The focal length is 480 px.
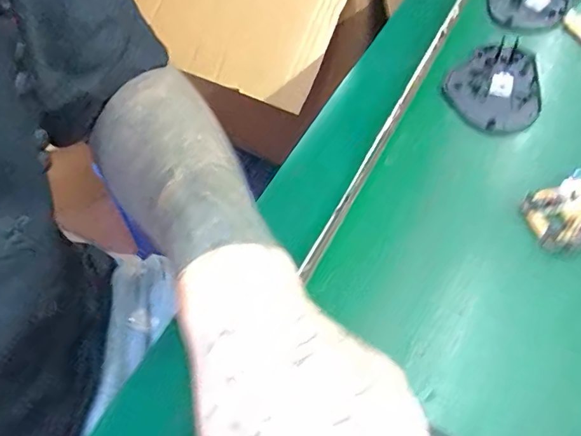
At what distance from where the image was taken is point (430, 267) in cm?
47.4

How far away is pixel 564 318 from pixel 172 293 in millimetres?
349

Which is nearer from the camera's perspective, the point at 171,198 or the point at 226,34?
the point at 171,198

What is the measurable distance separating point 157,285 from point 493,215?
309 millimetres

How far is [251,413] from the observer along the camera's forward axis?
0.16m

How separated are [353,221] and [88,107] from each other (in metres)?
0.30

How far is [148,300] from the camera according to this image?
0.43 m

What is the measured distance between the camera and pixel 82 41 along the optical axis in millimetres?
268

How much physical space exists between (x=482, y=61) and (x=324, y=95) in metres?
0.25

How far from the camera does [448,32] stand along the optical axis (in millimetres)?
446

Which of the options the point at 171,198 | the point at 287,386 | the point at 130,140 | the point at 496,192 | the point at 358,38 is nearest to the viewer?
the point at 287,386

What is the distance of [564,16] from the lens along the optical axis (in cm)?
43.6

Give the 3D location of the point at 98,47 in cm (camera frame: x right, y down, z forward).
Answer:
(-11.1, -9.9, 27.7)

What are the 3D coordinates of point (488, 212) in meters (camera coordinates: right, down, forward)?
(0.174, -0.005, 0.414)

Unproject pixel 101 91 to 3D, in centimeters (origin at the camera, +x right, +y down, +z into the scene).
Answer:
(-11.4, -7.7, 28.8)

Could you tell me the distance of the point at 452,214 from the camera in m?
0.44

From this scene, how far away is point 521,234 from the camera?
1.334ft

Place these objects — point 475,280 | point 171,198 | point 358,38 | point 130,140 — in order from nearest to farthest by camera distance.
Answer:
point 171,198 → point 130,140 → point 475,280 → point 358,38

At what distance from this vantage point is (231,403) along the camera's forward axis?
0.17 metres

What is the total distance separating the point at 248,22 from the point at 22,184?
1.424 feet

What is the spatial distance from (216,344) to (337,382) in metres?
0.05

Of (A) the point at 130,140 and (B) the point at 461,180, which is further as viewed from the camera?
(B) the point at 461,180

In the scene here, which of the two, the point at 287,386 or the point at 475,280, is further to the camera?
the point at 475,280
